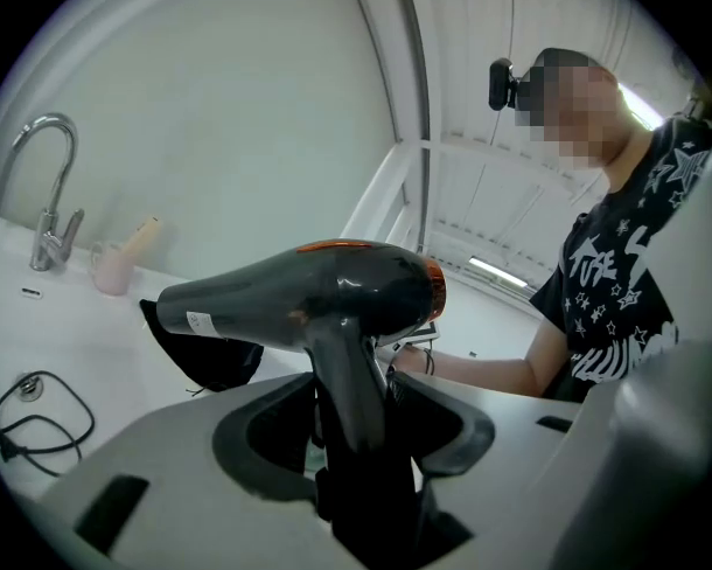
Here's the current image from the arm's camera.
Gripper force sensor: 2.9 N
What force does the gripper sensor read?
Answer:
The gripper force sensor reads 2.9 N.
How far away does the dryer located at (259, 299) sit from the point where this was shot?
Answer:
around 0.3 ft
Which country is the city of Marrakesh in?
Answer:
Morocco
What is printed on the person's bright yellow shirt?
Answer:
The shirt is black, not yellow, and has white stars and lettering on it.
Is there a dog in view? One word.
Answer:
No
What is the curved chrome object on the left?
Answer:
A faucet
